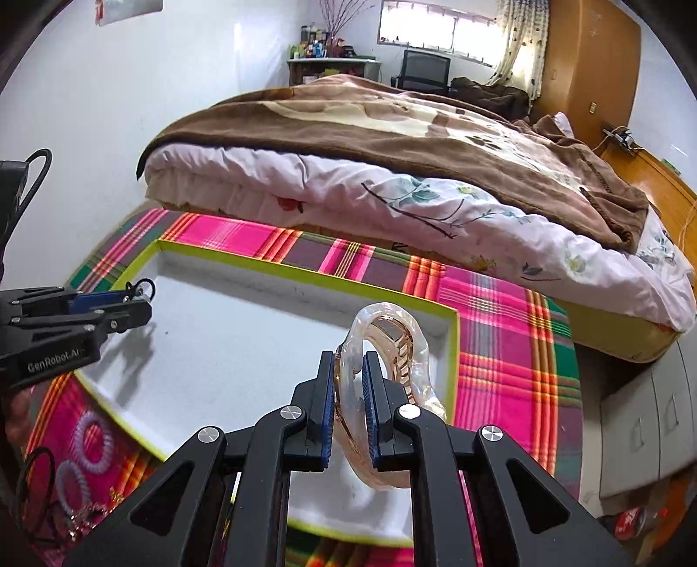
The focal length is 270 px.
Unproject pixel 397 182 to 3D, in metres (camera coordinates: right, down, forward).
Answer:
(0.095, -0.207, 0.468)

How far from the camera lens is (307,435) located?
6.9 cm

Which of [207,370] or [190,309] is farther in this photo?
[190,309]

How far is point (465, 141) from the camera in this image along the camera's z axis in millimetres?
672

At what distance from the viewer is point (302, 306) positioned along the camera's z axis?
0.681ft

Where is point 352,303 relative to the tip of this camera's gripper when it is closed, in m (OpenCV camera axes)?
(0.003, -0.029, 0.066)

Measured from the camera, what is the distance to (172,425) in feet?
0.458

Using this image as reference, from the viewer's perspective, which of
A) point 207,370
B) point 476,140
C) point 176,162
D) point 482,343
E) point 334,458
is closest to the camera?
point 334,458

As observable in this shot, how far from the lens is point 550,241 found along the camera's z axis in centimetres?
40.8

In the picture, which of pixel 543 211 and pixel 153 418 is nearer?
pixel 153 418

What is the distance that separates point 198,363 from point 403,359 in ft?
0.481

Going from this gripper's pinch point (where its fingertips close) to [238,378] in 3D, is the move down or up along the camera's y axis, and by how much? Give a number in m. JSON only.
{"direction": "down", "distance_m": 0.023}

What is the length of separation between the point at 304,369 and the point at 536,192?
0.735 metres

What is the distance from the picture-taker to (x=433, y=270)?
0.810 feet

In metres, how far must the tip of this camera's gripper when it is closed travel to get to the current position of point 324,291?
0.080

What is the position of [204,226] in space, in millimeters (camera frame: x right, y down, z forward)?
(-168, -79, 280)

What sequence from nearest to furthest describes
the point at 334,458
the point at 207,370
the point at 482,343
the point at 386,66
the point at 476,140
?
the point at 334,458 → the point at 207,370 → the point at 482,343 → the point at 476,140 → the point at 386,66

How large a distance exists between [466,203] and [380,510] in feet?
1.540

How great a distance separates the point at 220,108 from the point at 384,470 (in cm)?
90.8

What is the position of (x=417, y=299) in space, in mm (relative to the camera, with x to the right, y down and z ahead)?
(49, 5, 180)

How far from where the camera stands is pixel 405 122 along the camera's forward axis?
74.8cm

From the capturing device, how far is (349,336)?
0.124m

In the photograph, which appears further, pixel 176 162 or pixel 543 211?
pixel 176 162

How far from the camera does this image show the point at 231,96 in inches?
53.95

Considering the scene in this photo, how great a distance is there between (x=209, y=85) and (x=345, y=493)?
1958mm

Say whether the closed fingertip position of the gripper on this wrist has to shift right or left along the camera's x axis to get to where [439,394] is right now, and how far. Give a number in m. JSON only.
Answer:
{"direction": "right", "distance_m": 0.059}

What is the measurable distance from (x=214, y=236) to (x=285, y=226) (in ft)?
1.038
